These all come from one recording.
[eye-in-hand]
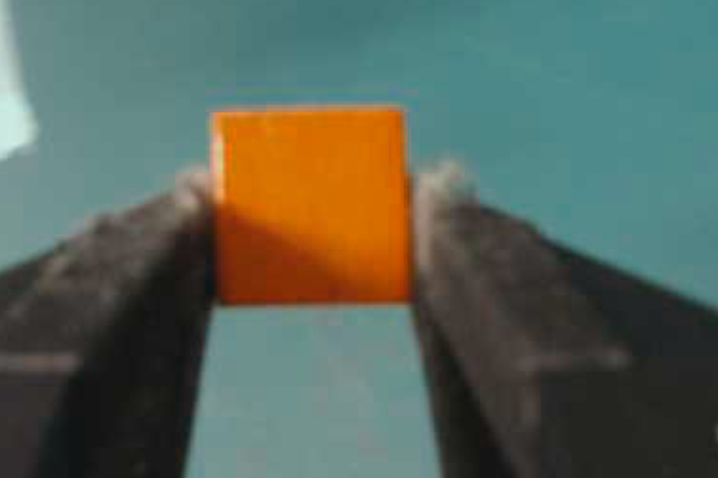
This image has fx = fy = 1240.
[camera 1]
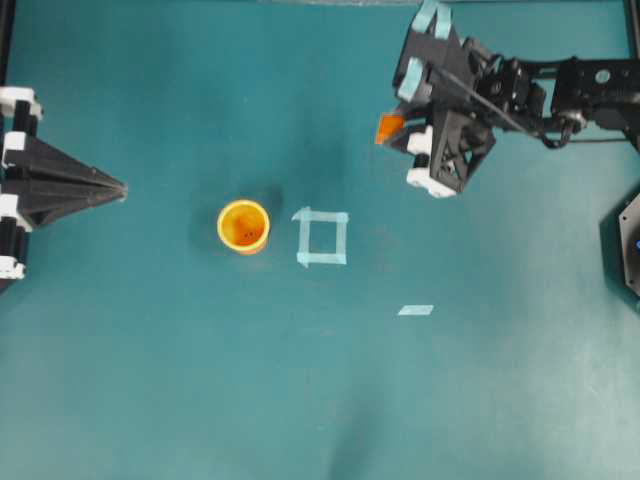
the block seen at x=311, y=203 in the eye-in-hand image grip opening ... 0.024 metres
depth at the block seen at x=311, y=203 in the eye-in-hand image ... 0.152 metres
